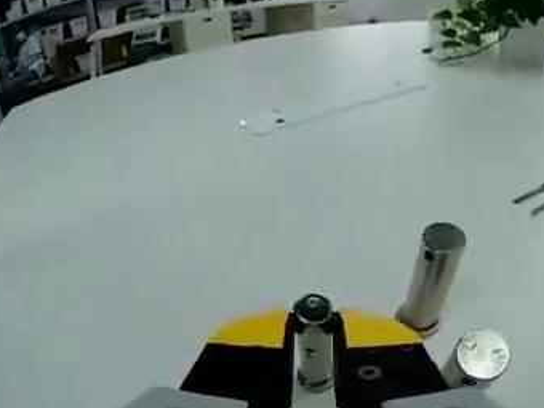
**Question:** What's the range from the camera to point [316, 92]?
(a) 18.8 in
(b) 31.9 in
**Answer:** a

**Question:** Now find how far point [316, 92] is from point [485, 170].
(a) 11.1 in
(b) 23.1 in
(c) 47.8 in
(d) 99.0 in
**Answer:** a

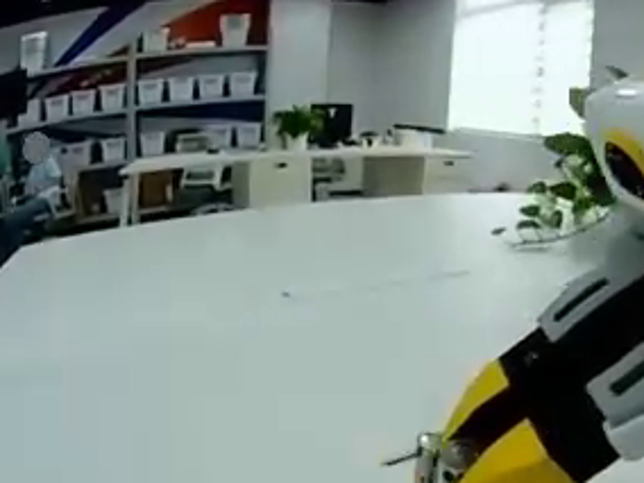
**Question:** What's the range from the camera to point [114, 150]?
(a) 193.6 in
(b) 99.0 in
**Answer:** a

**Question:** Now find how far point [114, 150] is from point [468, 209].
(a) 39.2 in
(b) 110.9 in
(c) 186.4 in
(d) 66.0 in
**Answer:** c

